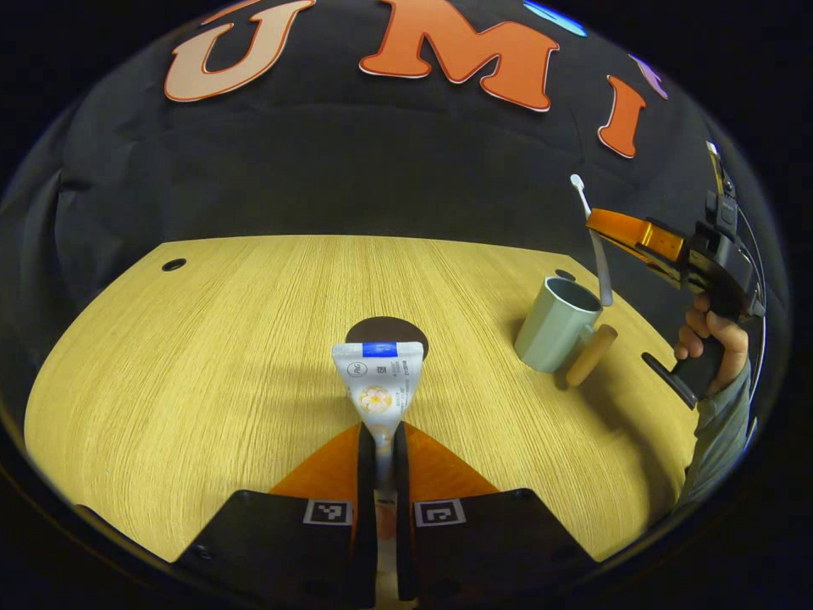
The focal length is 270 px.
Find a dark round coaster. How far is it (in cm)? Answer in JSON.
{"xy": [384, 329], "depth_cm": 32.2}
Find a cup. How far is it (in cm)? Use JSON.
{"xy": [561, 340], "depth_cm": 24.7}
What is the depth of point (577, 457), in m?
0.175
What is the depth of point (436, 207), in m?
0.572
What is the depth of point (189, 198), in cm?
46.6
